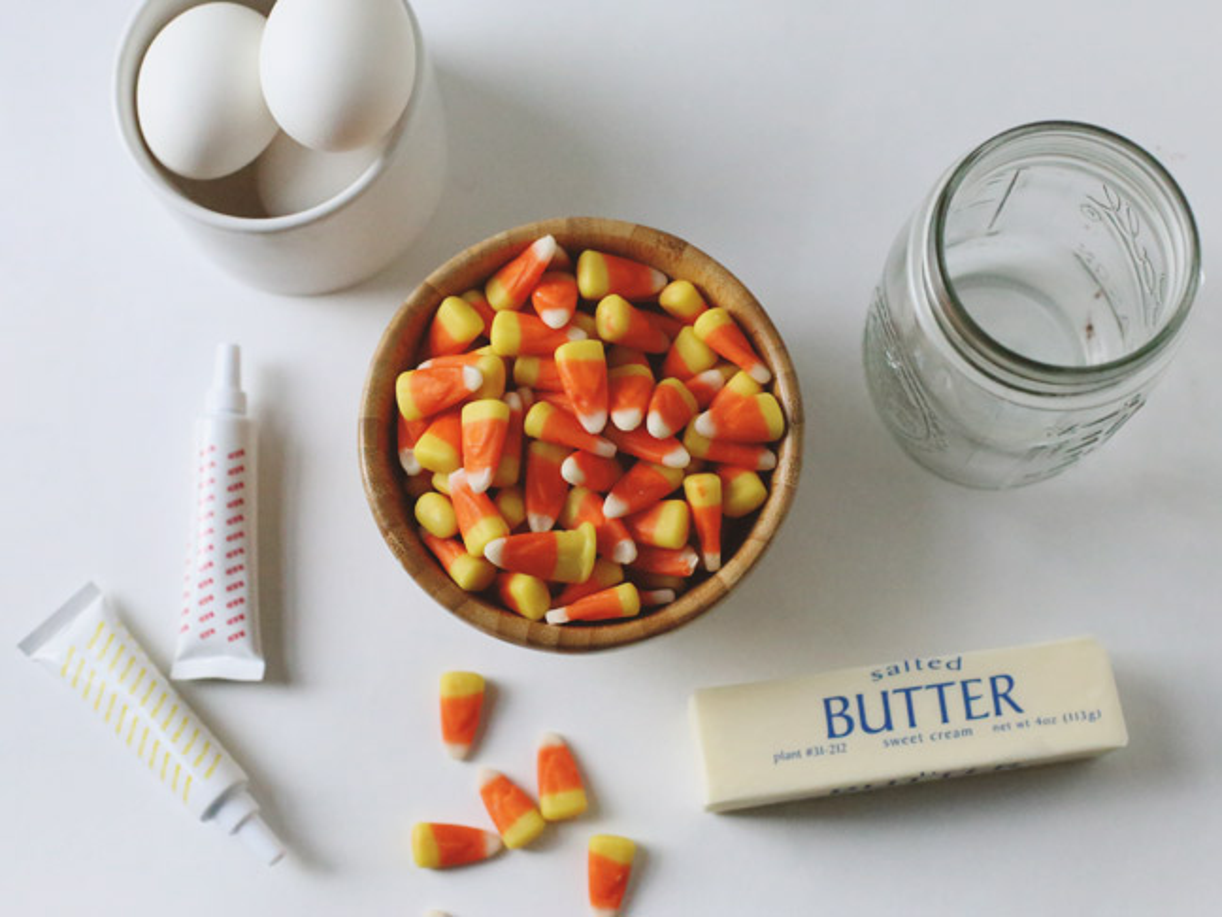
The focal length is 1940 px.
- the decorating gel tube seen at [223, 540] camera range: 57 centimetres.
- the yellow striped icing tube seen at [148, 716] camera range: 57 centimetres.
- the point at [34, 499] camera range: 59 centimetres.
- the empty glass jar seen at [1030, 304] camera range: 58 centimetres.
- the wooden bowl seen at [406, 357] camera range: 54 centimetres.
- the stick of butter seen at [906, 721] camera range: 55 centimetres.
